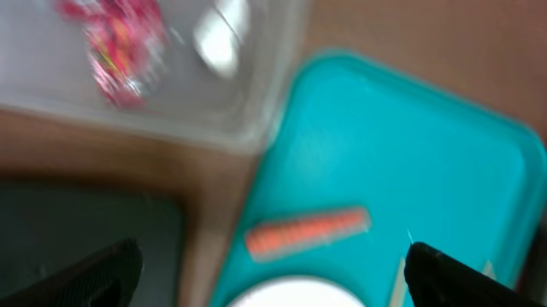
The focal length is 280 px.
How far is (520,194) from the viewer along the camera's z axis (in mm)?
313

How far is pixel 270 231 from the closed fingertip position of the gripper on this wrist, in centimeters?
17.0

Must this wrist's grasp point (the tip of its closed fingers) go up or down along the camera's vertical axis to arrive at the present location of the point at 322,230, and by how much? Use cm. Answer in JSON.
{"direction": "down", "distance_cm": 4.0}

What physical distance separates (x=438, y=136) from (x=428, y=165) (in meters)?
0.03

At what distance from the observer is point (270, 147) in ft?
0.90

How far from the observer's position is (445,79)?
11.93 inches

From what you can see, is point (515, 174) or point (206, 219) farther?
point (515, 174)

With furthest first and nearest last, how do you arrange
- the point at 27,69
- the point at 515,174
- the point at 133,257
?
1. the point at 515,174
2. the point at 27,69
3. the point at 133,257

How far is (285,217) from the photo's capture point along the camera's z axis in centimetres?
28.4

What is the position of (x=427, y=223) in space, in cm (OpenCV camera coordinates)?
(16.9, 7.6, 30.4)

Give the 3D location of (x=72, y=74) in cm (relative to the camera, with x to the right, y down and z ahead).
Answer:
(-18.5, -7.3, 25.2)

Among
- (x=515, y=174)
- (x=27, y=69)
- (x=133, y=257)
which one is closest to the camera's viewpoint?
(x=133, y=257)

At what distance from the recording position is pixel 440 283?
7.6cm

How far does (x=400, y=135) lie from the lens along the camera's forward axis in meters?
0.29

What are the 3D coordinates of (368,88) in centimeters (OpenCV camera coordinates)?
(9.8, -6.9, 28.7)

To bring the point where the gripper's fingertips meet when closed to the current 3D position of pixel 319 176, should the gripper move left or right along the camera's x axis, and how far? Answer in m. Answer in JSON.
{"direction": "right", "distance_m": 0.047}

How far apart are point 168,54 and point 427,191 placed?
30.2 centimetres

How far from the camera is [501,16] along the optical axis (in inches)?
12.12

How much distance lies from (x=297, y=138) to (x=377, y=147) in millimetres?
87

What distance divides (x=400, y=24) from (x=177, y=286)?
0.36 meters

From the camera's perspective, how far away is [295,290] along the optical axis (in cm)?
28.4

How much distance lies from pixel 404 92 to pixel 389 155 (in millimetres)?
68

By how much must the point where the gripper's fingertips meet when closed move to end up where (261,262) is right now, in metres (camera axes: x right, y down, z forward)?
(-0.012, 0.077, 0.188)

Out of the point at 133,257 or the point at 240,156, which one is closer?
the point at 133,257

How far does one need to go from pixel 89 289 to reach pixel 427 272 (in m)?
0.09

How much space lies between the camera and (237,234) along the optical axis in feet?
0.91

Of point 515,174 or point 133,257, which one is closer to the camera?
point 133,257
